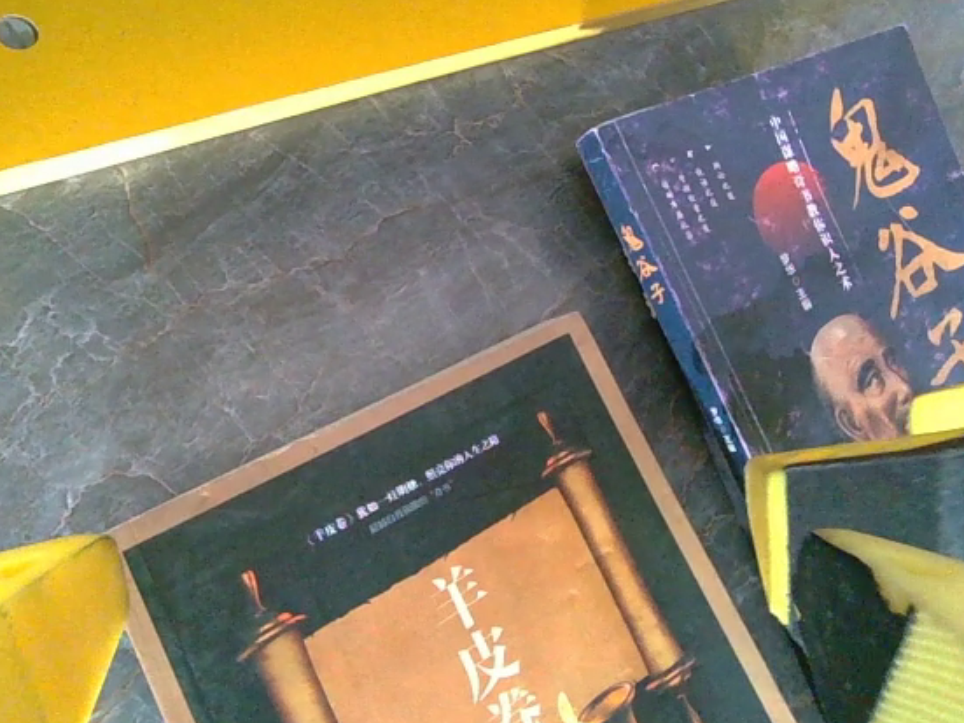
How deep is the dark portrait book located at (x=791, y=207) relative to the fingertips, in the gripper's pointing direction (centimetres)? 16.7 centimetres ahead.
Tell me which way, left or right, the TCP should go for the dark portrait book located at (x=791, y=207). I'm going with right.
